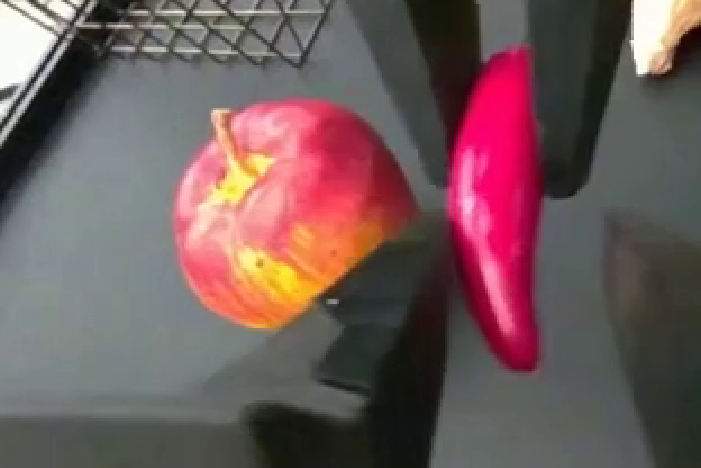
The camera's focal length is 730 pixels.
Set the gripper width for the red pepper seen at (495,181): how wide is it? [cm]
1.3 cm
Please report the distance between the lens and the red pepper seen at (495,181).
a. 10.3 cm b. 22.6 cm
a
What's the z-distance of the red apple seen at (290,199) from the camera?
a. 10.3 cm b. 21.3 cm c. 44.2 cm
b
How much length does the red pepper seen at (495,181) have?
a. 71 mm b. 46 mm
b
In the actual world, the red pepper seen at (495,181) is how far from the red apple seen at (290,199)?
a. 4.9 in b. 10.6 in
a
